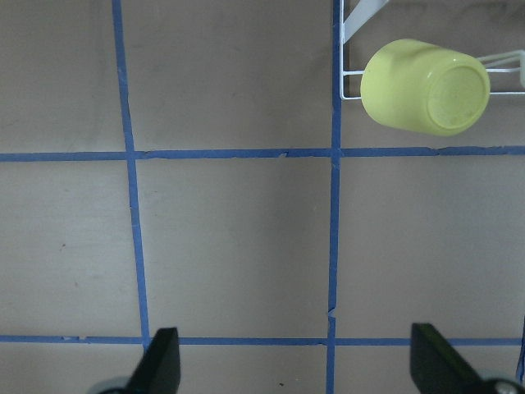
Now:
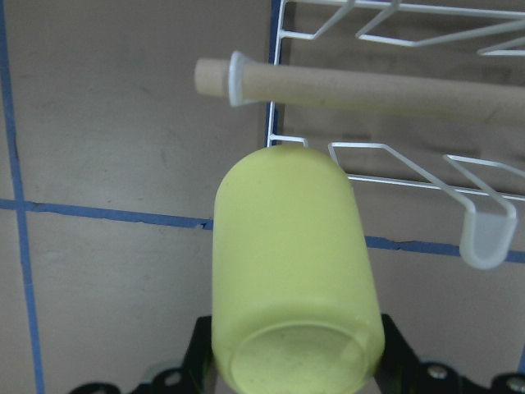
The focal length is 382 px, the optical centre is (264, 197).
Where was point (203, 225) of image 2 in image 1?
[286, 153]
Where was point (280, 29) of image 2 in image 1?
out of view
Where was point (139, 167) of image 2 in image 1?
[232, 112]
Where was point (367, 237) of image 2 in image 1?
[416, 148]
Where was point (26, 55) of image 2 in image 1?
[137, 29]
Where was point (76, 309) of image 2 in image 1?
[179, 241]
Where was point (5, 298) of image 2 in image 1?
[114, 240]
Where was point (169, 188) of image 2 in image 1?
[258, 126]
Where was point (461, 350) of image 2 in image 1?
[493, 231]
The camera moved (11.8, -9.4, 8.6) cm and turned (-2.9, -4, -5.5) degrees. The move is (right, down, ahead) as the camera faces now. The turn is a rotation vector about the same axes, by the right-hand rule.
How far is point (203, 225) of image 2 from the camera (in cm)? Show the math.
In image 1: (286, 153)
Lens distortion: small
Without the rotation = (286, 153) rotated by (2.9, 4, 5.5) degrees = (318, 137)
Shift in x = 318 − 203 = 115 px
Pixels from centre = 318 − 264 = 54 px
Depth = (focal length × move right − pixels from centre × move ahead) ÷ shift = (382 × 11.8 − 54 × 8.6) ÷ 115 = (4507.6 − 464.4) ÷ 115 = 4043.2 ÷ 115 = 35.2 cm
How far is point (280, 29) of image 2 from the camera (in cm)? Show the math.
In image 1: out of view, so can't triangulate
Estimated depth ≈ 29.6 cm
